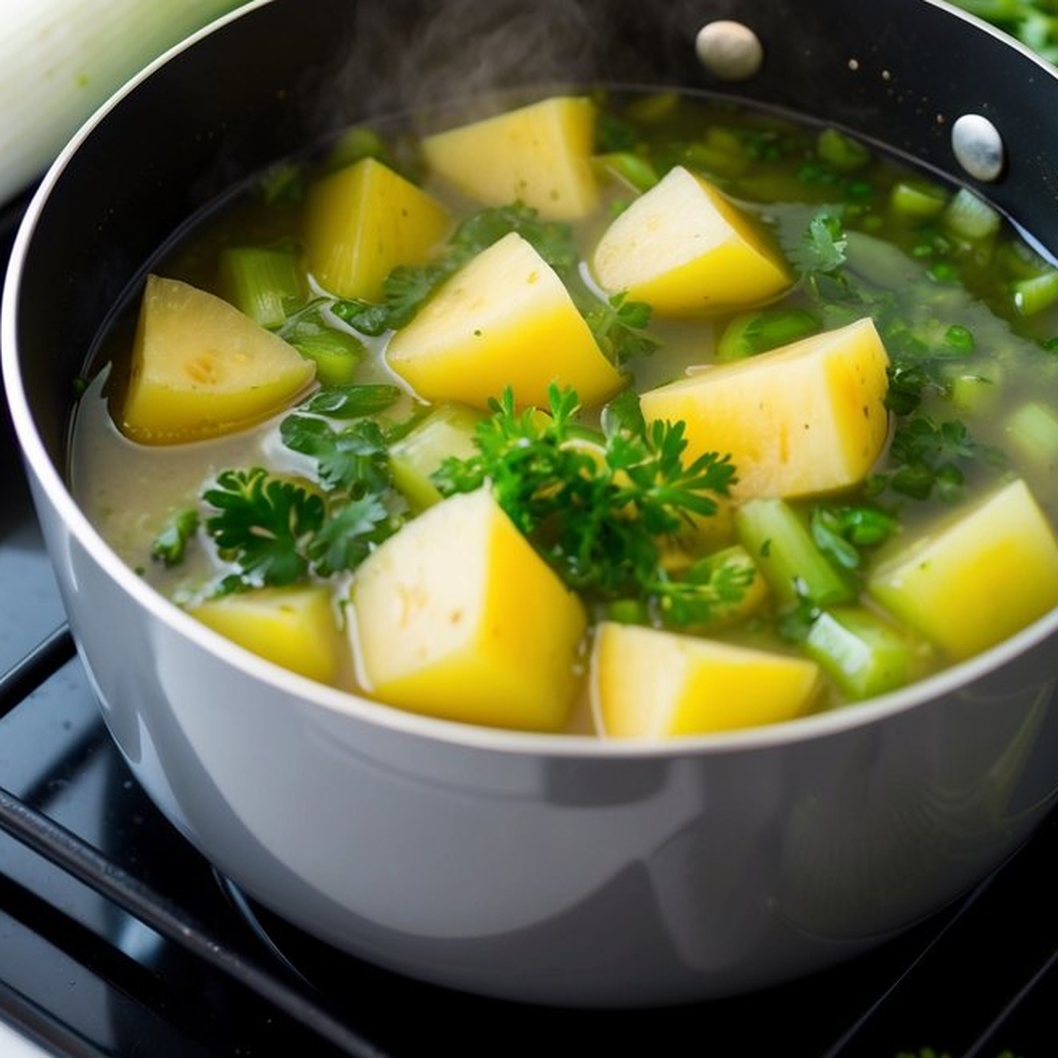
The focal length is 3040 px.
The z-distance from the camera to the fresh parsley sprig near column 590, row 488 is 0.516 meters.
Side to side, the width of the yellow potato piece near column 467, row 622 is about 0.042 meters.
